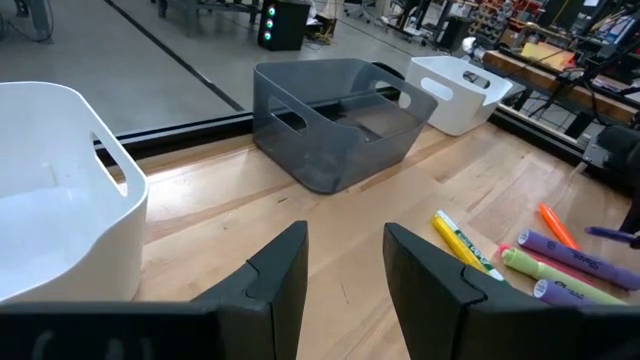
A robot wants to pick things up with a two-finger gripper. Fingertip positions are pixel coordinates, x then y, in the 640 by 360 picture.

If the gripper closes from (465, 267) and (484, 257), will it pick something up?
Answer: Yes

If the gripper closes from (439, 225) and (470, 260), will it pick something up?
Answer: No

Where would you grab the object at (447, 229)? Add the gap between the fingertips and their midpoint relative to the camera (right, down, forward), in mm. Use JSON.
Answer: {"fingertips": [[441, 251], [472, 239]], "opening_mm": 50, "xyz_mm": [132, 61, 315]}

